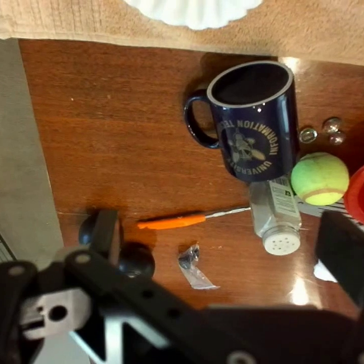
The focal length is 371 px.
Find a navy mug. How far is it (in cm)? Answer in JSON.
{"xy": [259, 132], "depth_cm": 34.6}
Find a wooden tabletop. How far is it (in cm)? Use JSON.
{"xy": [128, 137], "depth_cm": 46.0}
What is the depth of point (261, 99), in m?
0.33
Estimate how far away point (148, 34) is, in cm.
36.3
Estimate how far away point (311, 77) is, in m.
0.39
